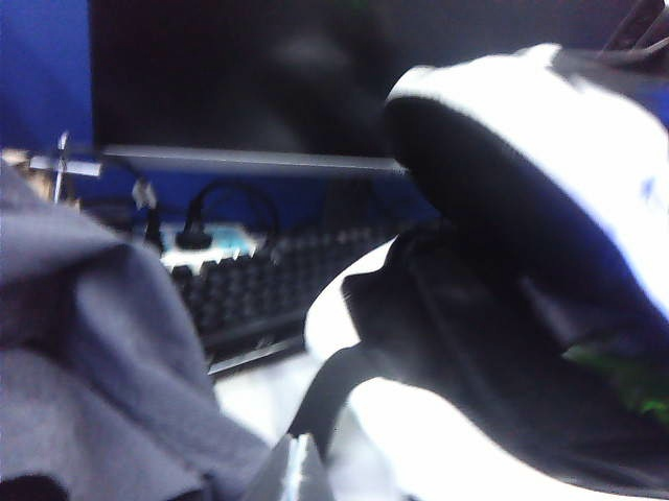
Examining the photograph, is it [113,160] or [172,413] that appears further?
[113,160]

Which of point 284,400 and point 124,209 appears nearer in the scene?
point 284,400

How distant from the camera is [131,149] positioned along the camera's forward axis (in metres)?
0.42

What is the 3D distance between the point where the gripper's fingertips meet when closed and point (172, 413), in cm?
14.1

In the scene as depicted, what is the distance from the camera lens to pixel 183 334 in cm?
23.2

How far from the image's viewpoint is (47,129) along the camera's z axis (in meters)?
0.50

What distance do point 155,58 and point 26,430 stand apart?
1.066 ft

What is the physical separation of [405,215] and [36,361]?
1.850ft

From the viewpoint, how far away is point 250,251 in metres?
0.56

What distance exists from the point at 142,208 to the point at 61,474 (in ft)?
1.18

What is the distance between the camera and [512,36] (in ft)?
1.79

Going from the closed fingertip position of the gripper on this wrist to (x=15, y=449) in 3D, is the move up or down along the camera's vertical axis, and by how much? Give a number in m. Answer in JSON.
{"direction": "down", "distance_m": 0.028}

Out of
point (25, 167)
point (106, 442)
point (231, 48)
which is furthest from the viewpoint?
point (231, 48)

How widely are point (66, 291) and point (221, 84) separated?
0.888ft

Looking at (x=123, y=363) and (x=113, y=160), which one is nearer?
(x=123, y=363)

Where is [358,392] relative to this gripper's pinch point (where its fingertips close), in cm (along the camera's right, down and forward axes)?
(1.8, 5.0, 19.9)

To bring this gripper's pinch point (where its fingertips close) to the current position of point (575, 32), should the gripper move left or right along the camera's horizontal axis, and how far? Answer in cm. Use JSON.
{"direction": "right", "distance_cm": 29.3}

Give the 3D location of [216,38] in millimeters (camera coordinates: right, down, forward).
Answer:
(-109, -185, 412)

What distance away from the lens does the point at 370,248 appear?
56.1 centimetres

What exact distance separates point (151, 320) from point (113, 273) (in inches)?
1.12

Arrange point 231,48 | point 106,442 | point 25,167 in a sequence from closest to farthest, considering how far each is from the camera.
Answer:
1. point 106,442
2. point 25,167
3. point 231,48

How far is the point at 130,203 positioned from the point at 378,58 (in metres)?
0.30

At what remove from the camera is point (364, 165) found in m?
0.54

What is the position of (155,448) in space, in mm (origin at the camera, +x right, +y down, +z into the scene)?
(-80, 83, 202)

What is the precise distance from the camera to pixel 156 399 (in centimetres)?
21.4

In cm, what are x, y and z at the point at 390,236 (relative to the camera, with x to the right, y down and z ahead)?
(6.1, -2.0, 61.0)

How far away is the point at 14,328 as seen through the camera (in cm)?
21.7
